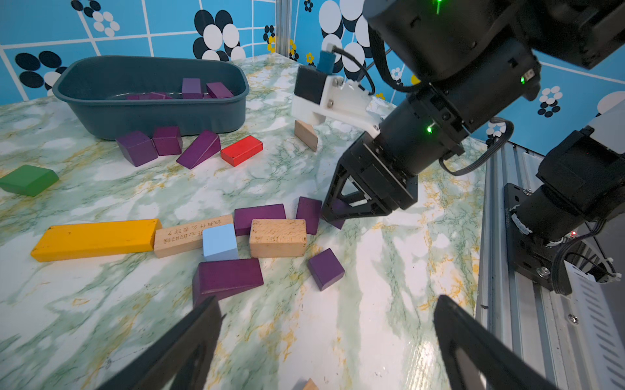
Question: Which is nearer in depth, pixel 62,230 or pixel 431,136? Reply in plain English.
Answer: From the camera's viewpoint, the closer of pixel 62,230 and pixel 431,136 is pixel 431,136.

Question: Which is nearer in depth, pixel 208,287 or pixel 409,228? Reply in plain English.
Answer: From the camera's viewpoint, the closer of pixel 208,287 and pixel 409,228 is pixel 208,287.

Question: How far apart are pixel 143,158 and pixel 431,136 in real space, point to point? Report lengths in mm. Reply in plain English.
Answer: Pixel 143,158 and pixel 431,136 sit about 362 millimetres from each other.

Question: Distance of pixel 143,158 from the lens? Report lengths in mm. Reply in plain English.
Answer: The distance between the lens and pixel 143,158 is 305 millimetres.

